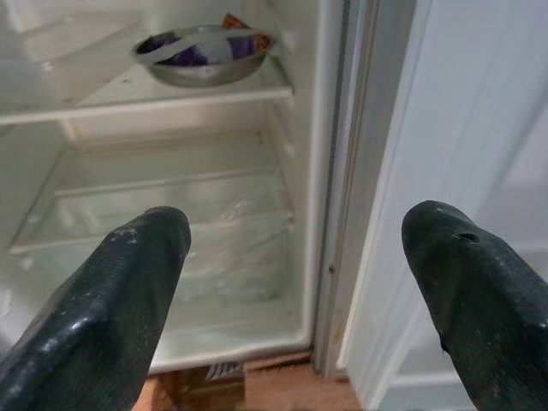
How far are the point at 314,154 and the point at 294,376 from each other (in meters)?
0.425

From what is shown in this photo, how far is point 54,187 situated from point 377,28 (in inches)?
21.86

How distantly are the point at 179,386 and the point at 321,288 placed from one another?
0.425 m

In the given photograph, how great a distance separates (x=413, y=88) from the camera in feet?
0.794

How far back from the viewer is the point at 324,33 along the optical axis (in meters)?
0.316

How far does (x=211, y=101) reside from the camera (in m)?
0.380

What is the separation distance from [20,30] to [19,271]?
0.355 m

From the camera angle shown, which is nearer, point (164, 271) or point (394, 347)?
point (164, 271)

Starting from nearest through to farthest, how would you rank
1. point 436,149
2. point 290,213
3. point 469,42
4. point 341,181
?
point 469,42 → point 436,149 → point 341,181 → point 290,213

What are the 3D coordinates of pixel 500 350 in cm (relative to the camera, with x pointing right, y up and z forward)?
(4.1, -2.6, 6.3)

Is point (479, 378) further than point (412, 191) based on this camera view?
No

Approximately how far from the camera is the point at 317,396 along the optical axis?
1.960 feet

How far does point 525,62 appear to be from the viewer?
0.605 ft

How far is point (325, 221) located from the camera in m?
0.424

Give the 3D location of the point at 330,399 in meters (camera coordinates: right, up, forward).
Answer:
(0.094, -0.329, 0.595)

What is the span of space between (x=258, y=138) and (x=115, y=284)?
0.647 metres

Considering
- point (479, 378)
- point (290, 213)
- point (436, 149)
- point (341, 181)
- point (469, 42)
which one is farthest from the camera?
point (290, 213)

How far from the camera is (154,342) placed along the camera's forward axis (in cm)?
7.8

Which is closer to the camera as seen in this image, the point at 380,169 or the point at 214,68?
the point at 380,169

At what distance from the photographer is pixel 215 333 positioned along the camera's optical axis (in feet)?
2.038

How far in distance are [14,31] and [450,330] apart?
0.664 m

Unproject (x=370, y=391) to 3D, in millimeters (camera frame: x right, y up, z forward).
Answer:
(126, -244, 458)

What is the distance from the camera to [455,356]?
0.254 feet
